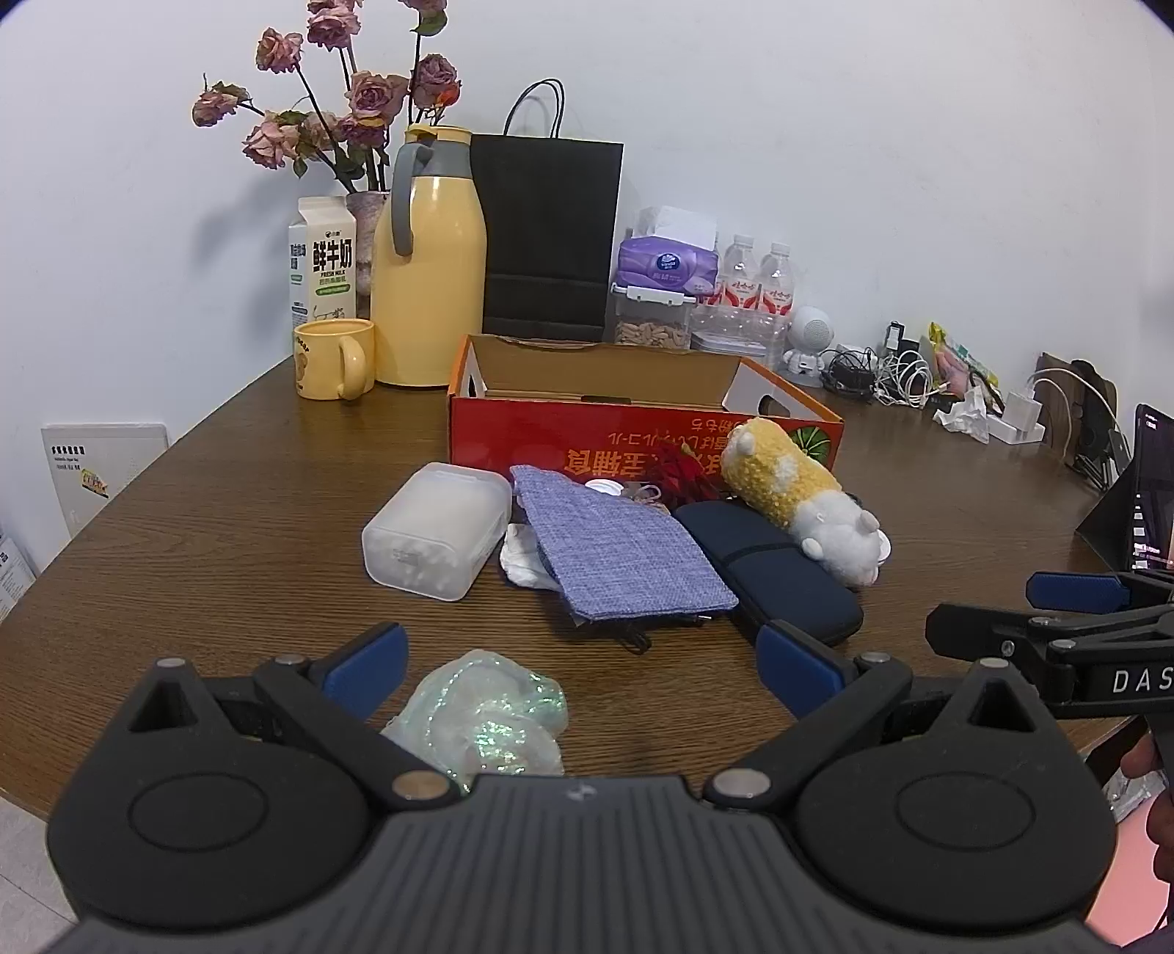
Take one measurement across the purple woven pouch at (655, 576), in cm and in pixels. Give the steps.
True size ≈ 11.7 cm
Opposite edges: (535, 536), (736, 604)
Size in the image = √((736 - 535)² + (604 - 536)²) = 212 px
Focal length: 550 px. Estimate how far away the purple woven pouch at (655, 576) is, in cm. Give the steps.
Distance = focal length × true size / size in the image = 550 × 11.7 / 212 = 30.4 cm
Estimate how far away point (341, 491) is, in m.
0.387
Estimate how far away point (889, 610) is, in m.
0.321
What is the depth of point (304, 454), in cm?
43.5
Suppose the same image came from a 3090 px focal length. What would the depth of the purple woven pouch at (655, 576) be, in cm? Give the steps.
Distance = focal length × true size / size in the image = 3090 × 11.7 / 212 = 170.5 cm
